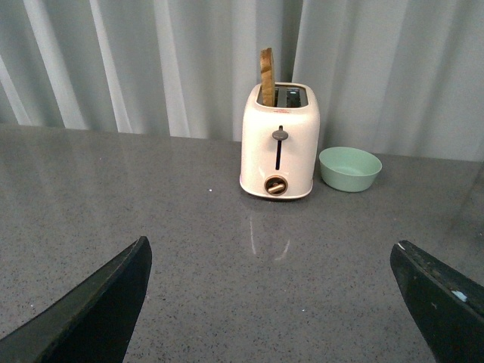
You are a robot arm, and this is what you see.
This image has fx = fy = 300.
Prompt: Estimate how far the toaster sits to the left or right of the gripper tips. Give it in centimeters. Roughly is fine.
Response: right 5

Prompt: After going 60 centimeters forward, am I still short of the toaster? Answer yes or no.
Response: no

